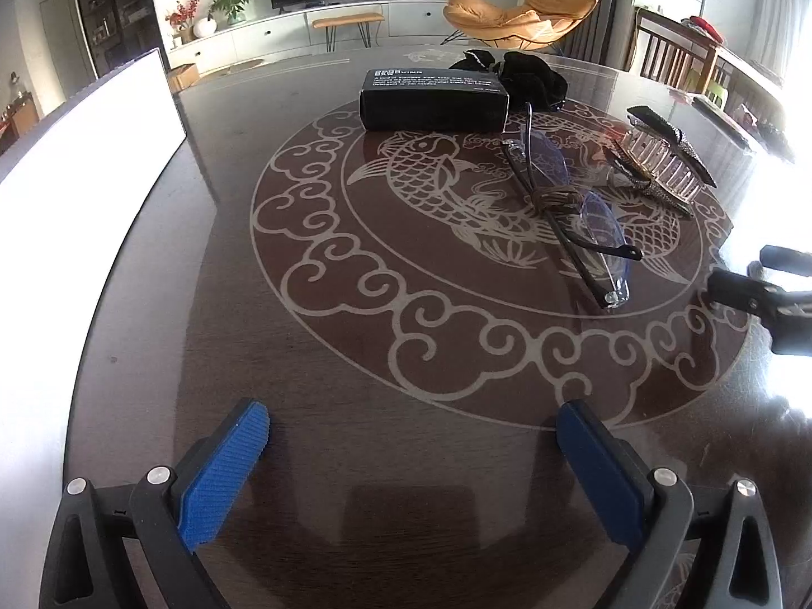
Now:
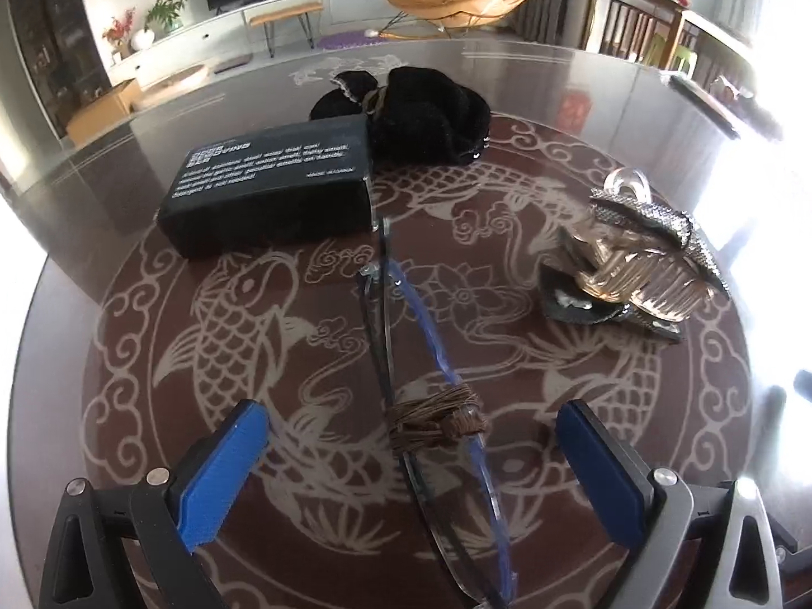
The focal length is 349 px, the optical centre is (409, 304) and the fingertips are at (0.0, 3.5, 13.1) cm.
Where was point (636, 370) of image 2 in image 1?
[664, 220]
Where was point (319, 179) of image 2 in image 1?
[482, 90]
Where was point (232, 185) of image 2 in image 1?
[421, 85]
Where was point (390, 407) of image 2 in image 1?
[534, 192]
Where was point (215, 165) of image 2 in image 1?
[400, 77]
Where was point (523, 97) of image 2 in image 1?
[578, 92]
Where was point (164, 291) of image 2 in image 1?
[348, 144]
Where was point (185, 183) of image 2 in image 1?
[380, 81]
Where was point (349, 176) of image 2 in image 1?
[499, 93]
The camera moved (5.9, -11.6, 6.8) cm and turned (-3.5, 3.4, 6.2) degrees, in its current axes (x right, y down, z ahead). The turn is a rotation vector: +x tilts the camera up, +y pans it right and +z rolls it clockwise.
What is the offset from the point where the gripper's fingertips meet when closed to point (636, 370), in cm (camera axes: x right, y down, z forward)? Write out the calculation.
Match in image 1: (664, 220)
Lens distortion: too large to triangulate
Estimated depth ≈ 12.4 cm
Right of the camera ≈ 9.7 cm
Down from the camera ≈ 2.8 cm
Offset = (right, down, depth) − fingertips = (9.7, 2.8, 12.4) − (0.0, 3.5, 13.1) = (9.7, -0.7, -0.7) cm
Between the fingers? no
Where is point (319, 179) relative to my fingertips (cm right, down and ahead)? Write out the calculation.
Match in image 1: (482, 90)
Lens distortion: too large to triangulate
Estimated depth ≈ 13.4 cm
Right of the camera ≈ -3.7 cm
Down from the camera ≈ -5.2 cm
Offset = (right, down, depth) − fingertips = (-3.7, -5.2, 13.4) − (0.0, 3.5, 13.1) = (-3.7, -8.7, 0.3) cm
Between the fingers? no
